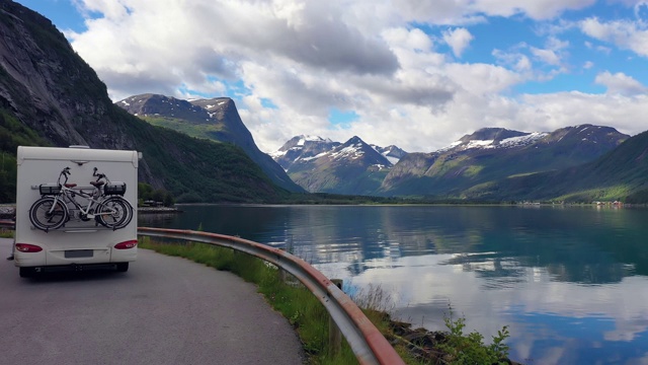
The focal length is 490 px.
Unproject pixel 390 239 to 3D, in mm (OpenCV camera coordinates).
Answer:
(8502, 7334, 62562)

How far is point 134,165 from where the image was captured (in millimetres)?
14445

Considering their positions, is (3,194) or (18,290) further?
(3,194)

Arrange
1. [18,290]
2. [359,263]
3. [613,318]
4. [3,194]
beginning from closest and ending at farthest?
[18,290]
[613,318]
[359,263]
[3,194]

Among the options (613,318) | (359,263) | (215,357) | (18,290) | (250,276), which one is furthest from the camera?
(359,263)

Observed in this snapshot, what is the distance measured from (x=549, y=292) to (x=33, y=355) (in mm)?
27662

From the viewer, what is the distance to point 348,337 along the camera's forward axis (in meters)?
6.22

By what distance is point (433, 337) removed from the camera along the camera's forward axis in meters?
15.2

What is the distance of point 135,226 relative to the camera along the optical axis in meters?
14.1

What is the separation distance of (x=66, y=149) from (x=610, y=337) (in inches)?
816

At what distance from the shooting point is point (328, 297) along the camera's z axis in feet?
27.0

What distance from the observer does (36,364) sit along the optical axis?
687cm

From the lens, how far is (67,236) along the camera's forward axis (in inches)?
521

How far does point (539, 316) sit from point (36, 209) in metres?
20.4

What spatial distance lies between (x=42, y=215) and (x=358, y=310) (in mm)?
10262

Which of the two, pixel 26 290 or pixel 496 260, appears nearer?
pixel 26 290

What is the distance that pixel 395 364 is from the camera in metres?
4.53

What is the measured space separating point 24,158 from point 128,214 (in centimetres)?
303

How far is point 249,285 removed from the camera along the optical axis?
13.8 m

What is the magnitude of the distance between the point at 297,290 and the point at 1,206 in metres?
58.4

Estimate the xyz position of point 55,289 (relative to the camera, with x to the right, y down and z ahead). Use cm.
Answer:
(-689, 274, 1251)

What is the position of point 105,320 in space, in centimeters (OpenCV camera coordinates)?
(-418, 265, 936)

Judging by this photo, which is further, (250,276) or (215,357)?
(250,276)
